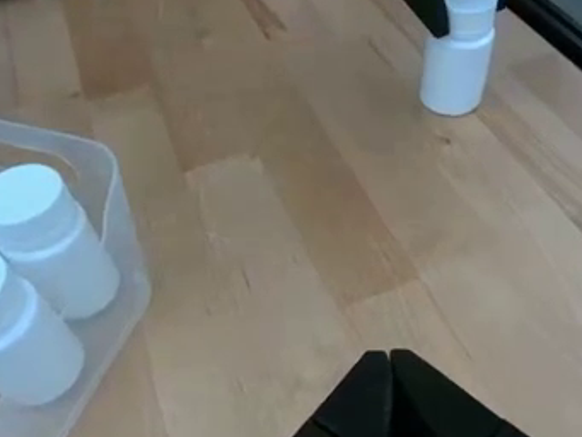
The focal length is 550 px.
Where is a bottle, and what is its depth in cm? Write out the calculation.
Pixel: (31, 212)
Opposite edges: (0, 172), (98, 312)
Apparent size = sqrt((98 - 0)^2 + (312 - 172)^2) = 171 px
Actual size ≈ 7.7 cm
Distance = focal length * actual size / apparent size = 550 * 7.7 / 171 = 24.8 cm
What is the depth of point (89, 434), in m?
0.245
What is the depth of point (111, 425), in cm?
24.6
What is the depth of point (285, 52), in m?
0.410
